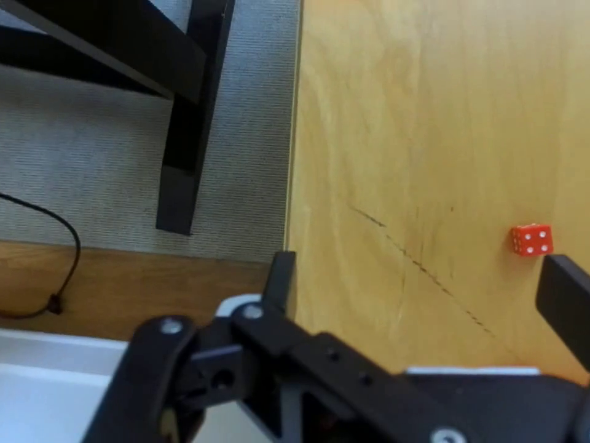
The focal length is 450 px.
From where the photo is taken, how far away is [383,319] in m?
0.253

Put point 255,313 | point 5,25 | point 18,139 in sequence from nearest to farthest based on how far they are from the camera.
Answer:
point 255,313
point 5,25
point 18,139

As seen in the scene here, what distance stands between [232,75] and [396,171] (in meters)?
0.900

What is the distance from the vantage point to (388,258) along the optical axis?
25.1cm

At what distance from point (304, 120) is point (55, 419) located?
0.842m

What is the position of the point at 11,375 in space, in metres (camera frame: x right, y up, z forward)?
(-0.583, -0.320, 0.987)

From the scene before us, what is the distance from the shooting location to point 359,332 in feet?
0.839

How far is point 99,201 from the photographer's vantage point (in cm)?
113.4

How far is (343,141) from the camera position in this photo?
0.828ft

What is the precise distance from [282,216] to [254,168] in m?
0.133

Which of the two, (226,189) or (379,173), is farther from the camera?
(226,189)

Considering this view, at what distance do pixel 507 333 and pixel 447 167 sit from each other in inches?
3.88

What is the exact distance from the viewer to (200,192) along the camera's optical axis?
3.614 feet

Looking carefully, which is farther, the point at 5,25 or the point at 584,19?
the point at 5,25

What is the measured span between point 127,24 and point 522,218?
61.2 centimetres

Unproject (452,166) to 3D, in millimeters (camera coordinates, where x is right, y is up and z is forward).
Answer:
(87, 30, 243)

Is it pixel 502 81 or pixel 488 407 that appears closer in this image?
pixel 488 407

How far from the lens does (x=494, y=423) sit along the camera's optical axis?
3.13 inches

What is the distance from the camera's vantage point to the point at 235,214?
1090 mm

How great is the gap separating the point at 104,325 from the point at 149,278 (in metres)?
0.167

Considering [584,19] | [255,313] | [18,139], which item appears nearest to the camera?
[255,313]

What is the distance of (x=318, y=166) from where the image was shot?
255mm

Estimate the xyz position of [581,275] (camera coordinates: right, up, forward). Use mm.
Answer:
(88, -17, 132)
